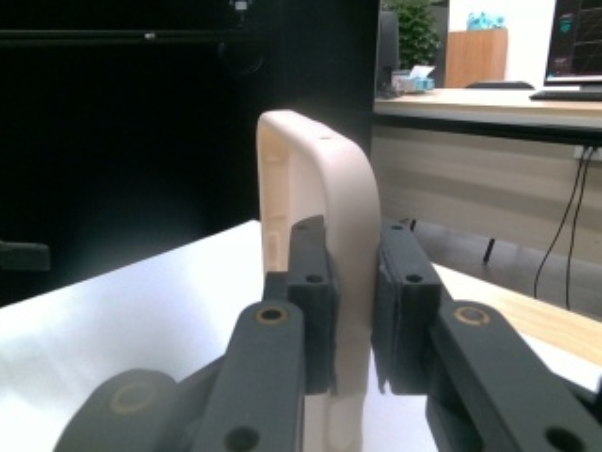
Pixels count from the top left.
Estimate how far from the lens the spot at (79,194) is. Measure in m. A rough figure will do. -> 1.3 meters.
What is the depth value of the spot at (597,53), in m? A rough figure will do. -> Looks like 1.4 meters.
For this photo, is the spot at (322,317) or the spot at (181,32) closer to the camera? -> It's the spot at (322,317).
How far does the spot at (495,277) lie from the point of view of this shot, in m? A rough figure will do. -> About 1.6 meters.
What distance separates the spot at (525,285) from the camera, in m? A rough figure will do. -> That's 1.5 meters.
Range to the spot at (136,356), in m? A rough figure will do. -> Roughly 0.4 meters.
